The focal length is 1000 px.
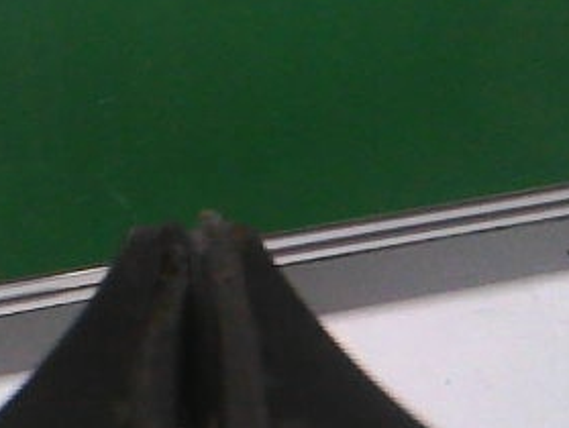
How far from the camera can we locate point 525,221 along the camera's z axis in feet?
1.26

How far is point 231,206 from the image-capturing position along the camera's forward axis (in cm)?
35.0

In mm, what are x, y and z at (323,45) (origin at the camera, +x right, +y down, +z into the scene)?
(16, -66, 392)

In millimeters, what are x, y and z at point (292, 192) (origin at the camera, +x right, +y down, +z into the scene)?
(3, -8, 356)

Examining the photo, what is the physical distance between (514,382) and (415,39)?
136 millimetres

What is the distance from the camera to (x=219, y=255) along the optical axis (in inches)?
4.26

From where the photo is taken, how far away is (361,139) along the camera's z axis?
0.37 meters

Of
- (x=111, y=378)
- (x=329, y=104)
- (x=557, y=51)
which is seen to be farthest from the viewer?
(x=557, y=51)

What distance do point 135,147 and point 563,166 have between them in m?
0.15

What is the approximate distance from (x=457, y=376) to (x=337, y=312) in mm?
50

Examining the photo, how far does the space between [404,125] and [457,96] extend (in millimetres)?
26

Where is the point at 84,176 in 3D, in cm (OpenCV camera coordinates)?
(-7.0, -1.3, 34.9)

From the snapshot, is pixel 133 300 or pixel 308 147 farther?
pixel 308 147

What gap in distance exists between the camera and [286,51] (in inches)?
15.30

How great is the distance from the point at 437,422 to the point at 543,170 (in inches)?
4.02

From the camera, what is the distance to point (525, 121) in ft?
1.26

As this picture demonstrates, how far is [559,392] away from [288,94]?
15.3 cm

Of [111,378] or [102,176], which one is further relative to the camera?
[102,176]

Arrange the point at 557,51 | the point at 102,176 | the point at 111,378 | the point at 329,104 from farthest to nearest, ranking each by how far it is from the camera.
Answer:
the point at 557,51, the point at 329,104, the point at 102,176, the point at 111,378

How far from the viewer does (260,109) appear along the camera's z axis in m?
0.37

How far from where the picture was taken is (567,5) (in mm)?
418

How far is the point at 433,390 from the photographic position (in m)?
0.40

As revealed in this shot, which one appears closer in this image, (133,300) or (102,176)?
(133,300)
